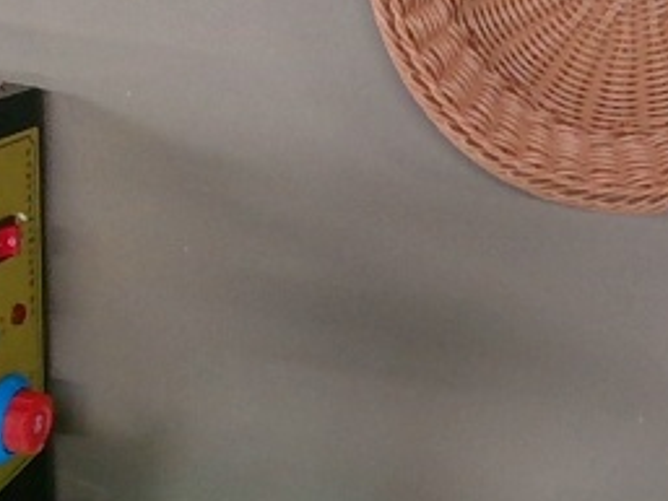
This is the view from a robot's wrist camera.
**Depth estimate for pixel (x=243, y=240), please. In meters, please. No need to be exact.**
Looks like 0.68 m.

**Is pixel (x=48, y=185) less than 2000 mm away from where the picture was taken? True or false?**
True.

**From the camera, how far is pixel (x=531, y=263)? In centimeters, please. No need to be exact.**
Pixel (x=531, y=263) sits about 64 cm away.

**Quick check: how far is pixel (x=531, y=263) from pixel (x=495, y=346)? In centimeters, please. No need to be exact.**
Estimated: 6 cm.

